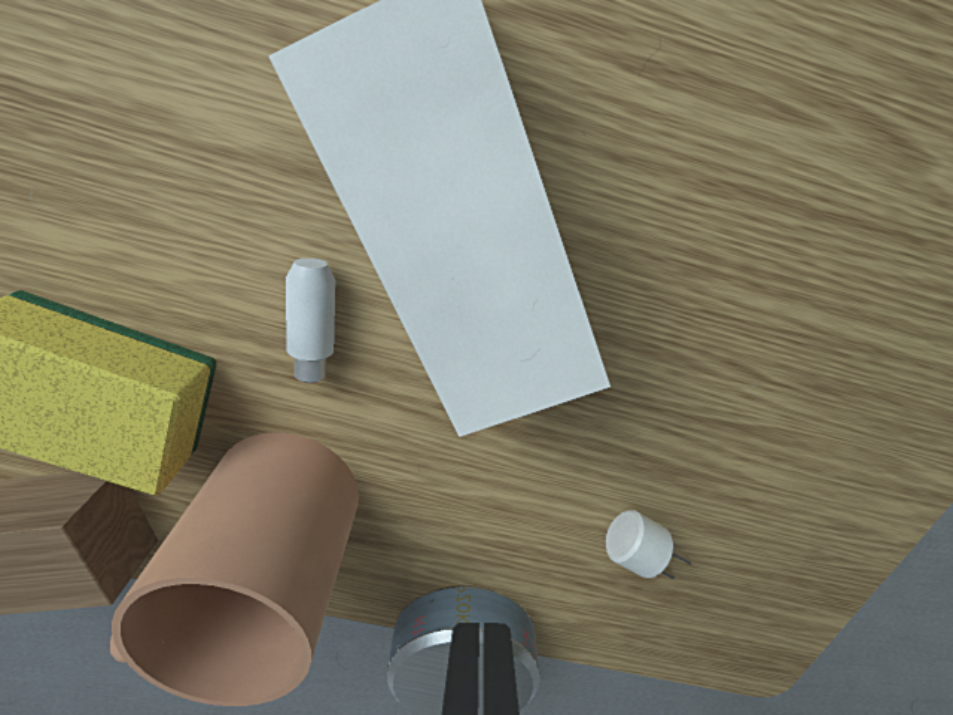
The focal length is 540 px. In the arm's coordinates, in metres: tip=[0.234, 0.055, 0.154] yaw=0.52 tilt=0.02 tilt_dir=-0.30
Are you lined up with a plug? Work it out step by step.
Plug: pixel (310, 318)
Where the gripper would land: (481, 381)
Gap right in the picture ≈ -0.068 m
Gap up in the picture ≈ 0.006 m
Picture right, in the arm's axes = (cos(yaw), sin(yaw)) = (cos(0.52), sin(0.52)) = (0.868, 0.497)
Picture up, in the arm's axes = (-sin(yaw), cos(yaw)) = (-0.497, 0.868)
Move = gap right * picture right + gap up * picture up = -0.068 * (0.868, 0.497) + 0.006 * (-0.497, 0.868) = (-0.062, -0.029) m
Target = tip + move = (0.234, 0.055) + (-0.062, -0.029) = (0.172, 0.026) m
Length of the move = sqrt((-0.062)^2 + (-0.029)^2) = 0.068 m
Lined up (within 0.02 m)? 0.068 >= 0.02, so no
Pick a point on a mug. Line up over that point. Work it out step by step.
Mug: pixel (253, 548)
Where the gripper would land: (481, 381)
Gap right in the picture ≈ -0.084 m
Gap up in the picture ≈ -0.066 m
Picture right, in the arm's axes = (cos(yaw), sin(yaw)) = (cos(0.52), sin(0.52)) = (0.868, 0.497)
Picture up, in the arm's axes = (-sin(yaw), cos(yaw)) = (-0.497, 0.868)
Move = gap right * picture right + gap up * picture up = -0.084 * (0.868, 0.497) + (-0.066) * (-0.497, 0.868) = (-0.040, -0.099) m
Target = tip + move = (0.234, 0.055) + (-0.040, -0.099) = (0.194, -0.044) m
Length of the move = sqrt((-0.040)^2 + (-0.099)^2) = 0.107 m
Lined up to begin with (within 0.02 m)? 0.107 >= 0.02, so no
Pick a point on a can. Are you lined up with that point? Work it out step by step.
Can: pixel (432, 641)
Where the gripper would land: (481, 381)
Gap right in the picture ≈ -0.024 m
Gap up in the picture ≈ -0.169 m
Picture right, in the arm's axes = (cos(yaw), sin(yaw)) = (cos(0.52), sin(0.52)) = (0.868, 0.497)
Picture up, in the arm's axes = (-sin(yaw), cos(yaw)) = (-0.497, 0.868)
Move = gap right * picture right + gap up * picture up = -0.024 * (0.868, 0.497) + (-0.169) * (-0.497, 0.868) = (0.063, -0.159) m
Target = tip + move = (0.234, 0.055) + (0.063, -0.159) = (0.297, -0.104) m
Length of the move = sqrt(0.063^2 + (-0.159)^2) = 0.171 m
Lined up (within 0.02 m)? 0.171 >= 0.02, so no
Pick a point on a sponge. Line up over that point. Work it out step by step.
Sponge: pixel (99, 393)
Where the gripper would land: (481, 381)
Gap right in the picture ≈ -0.151 m
Gap up in the picture ≈ -0.020 m
Picture right, in the arm's axes = (cos(yaw), sin(yaw)) = (cos(0.52), sin(0.52)) = (0.868, 0.497)
Picture up, in the arm's axes = (-sin(yaw), cos(yaw)) = (-0.497, 0.868)
Move = gap right * picture right + gap up * picture up = -0.151 * (0.868, 0.497) + (-0.020) * (-0.497, 0.868) = (-0.121, -0.092) m
Target = tip + move = (0.234, 0.055) + (-0.121, -0.092) = (0.113, -0.037) m
Length of the move = sqrt((-0.121)^2 + (-0.092)^2) = 0.152 m
Lined up to begin with (within 0.02 m)? 0.152 >= 0.02, so no
